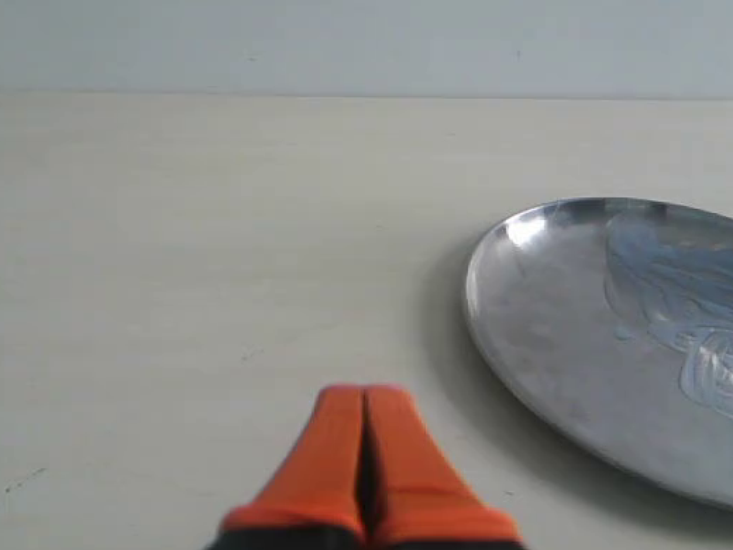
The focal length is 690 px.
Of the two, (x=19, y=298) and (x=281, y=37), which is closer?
(x=19, y=298)

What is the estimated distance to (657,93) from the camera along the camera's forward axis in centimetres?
69.1

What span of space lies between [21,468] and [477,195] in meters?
0.347

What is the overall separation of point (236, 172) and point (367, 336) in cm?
20.5

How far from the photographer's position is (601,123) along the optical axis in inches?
25.16

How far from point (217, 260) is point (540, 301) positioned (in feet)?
0.653

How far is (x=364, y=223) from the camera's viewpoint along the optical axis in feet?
1.573

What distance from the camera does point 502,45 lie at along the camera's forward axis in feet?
2.118

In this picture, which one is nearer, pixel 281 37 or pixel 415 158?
pixel 415 158

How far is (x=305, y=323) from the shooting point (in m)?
0.390

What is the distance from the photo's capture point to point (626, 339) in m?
0.391

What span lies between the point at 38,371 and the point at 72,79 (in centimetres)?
36.7

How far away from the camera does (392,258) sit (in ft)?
1.467

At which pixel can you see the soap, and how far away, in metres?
(732, 358), 0.382 metres

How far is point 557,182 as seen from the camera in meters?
0.542

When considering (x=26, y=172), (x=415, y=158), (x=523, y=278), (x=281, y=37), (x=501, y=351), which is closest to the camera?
(x=501, y=351)

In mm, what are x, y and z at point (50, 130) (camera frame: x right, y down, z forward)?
(-255, -117, 560)

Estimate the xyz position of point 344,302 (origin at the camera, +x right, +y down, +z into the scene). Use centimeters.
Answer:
(-1.3, 1.6, 40.7)

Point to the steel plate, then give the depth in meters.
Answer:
(549, 332), 0.392 meters
